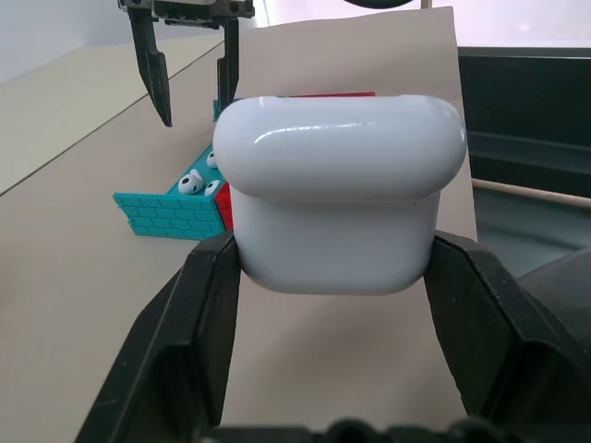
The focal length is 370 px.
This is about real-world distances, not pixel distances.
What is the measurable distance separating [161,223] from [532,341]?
20.5 centimetres

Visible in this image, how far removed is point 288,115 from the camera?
0.070 m

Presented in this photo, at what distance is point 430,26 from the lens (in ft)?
1.651

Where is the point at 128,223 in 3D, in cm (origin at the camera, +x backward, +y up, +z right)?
(-23.4, -0.1, -10.7)

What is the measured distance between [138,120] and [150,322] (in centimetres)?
38.5

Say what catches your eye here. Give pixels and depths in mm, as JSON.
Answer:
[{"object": "white case", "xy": [337, 197], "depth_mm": 74}]

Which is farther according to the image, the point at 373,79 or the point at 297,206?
the point at 373,79

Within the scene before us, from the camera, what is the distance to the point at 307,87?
0.392 meters

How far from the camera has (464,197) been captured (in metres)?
0.197

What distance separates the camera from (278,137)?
69 mm

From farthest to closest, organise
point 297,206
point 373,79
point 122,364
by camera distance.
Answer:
point 373,79, point 297,206, point 122,364

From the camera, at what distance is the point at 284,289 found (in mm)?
92

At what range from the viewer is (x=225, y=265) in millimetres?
81

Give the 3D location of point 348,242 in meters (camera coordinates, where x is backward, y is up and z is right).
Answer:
(-0.085, -0.004, 0.012)

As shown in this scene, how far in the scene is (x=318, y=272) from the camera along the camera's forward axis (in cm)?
8.9

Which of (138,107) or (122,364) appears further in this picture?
(138,107)
